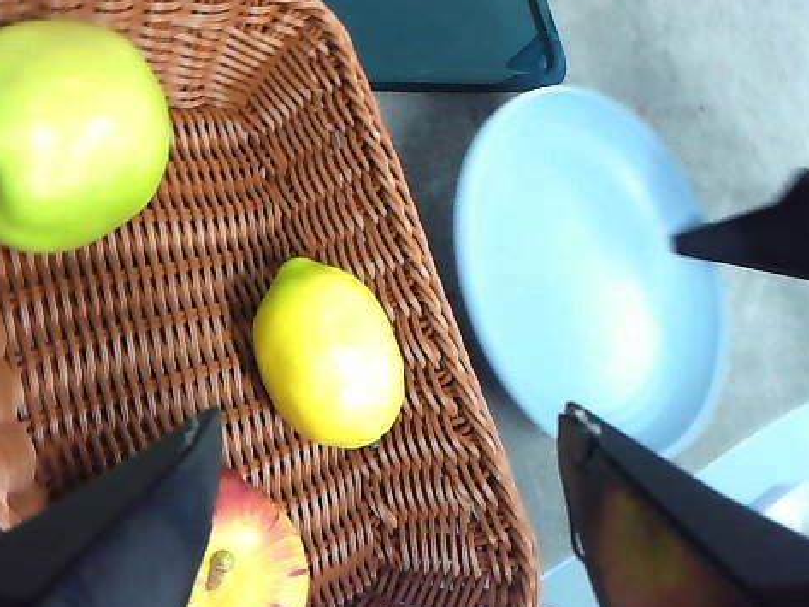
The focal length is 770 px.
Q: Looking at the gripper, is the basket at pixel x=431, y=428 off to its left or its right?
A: Right
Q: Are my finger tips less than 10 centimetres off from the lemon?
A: No
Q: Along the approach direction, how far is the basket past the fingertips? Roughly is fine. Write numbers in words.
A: Seventeen centimetres
